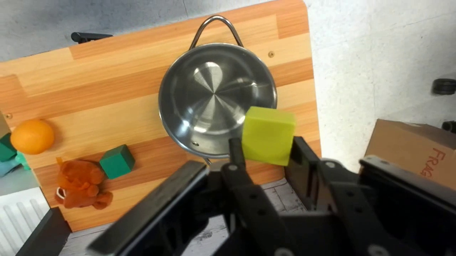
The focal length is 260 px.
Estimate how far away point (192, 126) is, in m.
0.331
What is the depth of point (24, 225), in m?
0.364
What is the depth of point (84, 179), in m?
0.318
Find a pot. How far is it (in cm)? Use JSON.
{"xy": [213, 95], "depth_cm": 32.7}
